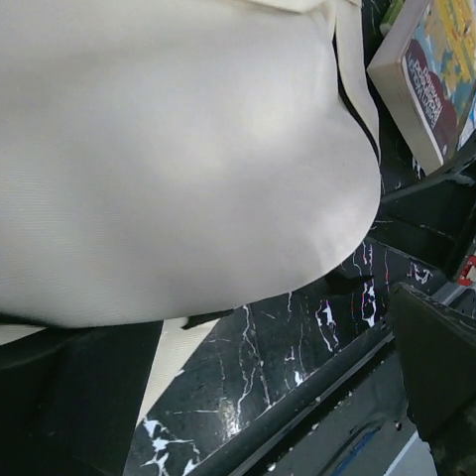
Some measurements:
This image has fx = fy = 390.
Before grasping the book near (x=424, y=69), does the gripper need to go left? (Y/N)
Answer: N.
